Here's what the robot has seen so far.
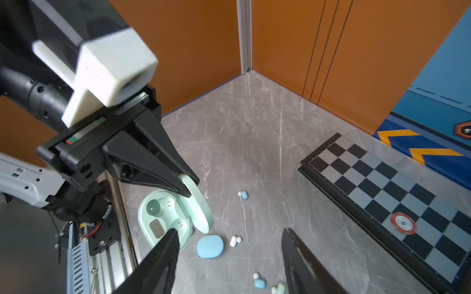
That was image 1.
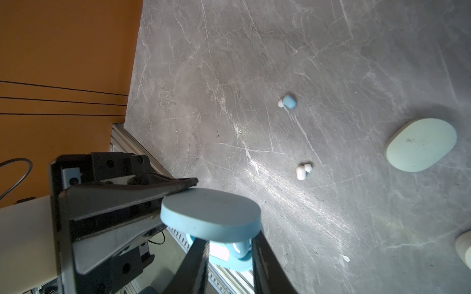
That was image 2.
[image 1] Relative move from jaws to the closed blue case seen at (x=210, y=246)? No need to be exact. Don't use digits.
Four centimetres to the left; twenty-seven centimetres down; seventeen centimetres forward
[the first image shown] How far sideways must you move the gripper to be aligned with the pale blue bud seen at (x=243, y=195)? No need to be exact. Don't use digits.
Four centimetres to the right
